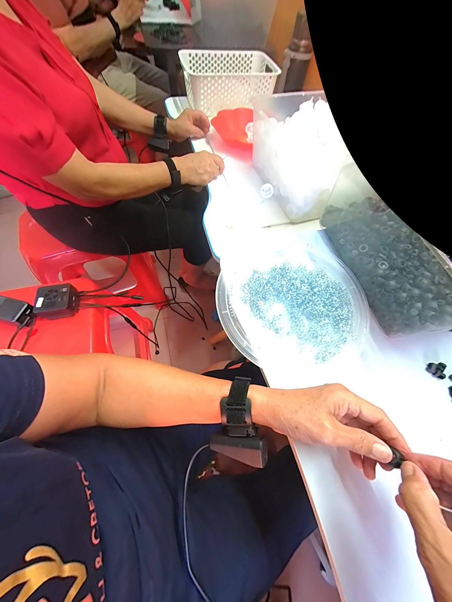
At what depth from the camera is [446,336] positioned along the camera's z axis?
1.148ft

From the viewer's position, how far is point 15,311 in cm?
51.7

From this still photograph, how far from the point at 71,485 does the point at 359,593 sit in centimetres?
30.0

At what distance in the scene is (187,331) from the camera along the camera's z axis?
1.07 m

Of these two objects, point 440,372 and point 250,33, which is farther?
point 250,33

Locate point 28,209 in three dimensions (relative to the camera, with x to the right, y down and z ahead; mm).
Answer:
(-498, -233, 542)

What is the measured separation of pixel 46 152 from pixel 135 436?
0.51 meters

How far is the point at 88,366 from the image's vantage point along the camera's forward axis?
253 millimetres

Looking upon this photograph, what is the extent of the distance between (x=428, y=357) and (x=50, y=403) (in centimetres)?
49.1

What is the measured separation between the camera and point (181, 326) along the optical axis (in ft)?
3.55

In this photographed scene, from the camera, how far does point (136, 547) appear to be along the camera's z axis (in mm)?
241

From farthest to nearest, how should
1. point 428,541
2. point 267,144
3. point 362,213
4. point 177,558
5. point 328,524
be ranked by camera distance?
point 267,144, point 362,213, point 177,558, point 328,524, point 428,541

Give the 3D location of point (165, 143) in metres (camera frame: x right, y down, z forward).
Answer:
(-0.181, -0.474, 0.645)

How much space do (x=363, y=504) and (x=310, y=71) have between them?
112.3 cm

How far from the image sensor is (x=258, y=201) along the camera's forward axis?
542 millimetres

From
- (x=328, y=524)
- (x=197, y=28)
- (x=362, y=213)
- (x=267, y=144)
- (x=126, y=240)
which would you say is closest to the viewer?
(x=328, y=524)

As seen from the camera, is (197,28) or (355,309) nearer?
(355,309)

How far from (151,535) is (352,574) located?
0.23 meters

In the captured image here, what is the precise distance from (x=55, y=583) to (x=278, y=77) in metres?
1.11

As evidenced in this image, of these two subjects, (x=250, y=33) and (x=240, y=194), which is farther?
(x=250, y=33)

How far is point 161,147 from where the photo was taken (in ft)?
2.19

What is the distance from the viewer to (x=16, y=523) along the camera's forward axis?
14.1cm

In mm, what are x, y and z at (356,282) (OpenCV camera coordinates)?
(223, -32, 368)
